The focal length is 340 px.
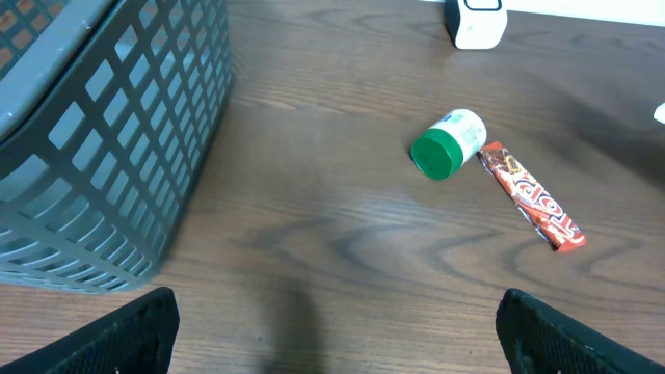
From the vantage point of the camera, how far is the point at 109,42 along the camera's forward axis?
198 mm

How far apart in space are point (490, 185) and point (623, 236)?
18.5cm

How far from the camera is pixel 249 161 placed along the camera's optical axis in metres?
0.459

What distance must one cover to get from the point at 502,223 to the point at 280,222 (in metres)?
0.290

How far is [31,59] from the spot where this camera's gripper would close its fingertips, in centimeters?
17.0

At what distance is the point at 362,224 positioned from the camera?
0.426 meters

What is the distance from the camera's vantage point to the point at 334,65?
22.54 inches

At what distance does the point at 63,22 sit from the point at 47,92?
3.9cm

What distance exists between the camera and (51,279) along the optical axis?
0.254 metres

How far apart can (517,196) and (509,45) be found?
36.4 centimetres

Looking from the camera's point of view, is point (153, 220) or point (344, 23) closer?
point (153, 220)

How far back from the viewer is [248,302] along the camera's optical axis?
0.367m

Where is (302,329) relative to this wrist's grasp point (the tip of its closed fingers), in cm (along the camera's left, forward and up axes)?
(3.3, 26.3, -11.7)

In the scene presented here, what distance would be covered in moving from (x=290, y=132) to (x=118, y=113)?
0.280m

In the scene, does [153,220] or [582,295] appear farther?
[582,295]

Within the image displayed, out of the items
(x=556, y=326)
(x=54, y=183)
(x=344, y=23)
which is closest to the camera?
(x=556, y=326)

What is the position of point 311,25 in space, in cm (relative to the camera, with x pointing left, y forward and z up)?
(4.3, 62.6, 30.4)

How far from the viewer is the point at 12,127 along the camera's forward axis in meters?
0.138

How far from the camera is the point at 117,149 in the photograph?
233 mm

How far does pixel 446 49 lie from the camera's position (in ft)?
2.048

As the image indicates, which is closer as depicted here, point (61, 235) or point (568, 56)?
point (61, 235)

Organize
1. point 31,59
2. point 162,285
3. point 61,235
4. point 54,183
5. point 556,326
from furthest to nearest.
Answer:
1. point 162,285
2. point 61,235
3. point 54,183
4. point 31,59
5. point 556,326

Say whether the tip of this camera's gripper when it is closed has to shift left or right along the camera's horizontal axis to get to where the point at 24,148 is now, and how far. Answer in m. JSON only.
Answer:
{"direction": "left", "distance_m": 0.143}

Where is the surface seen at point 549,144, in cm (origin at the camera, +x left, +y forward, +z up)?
(-33.5, 52.2, 6.8)

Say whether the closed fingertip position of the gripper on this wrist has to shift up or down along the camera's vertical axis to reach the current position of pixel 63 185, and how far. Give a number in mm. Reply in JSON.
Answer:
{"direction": "up", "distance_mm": 35}

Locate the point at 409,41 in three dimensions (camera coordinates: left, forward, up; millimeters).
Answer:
(-141, 626, 274)

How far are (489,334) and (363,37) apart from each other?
51.8 centimetres
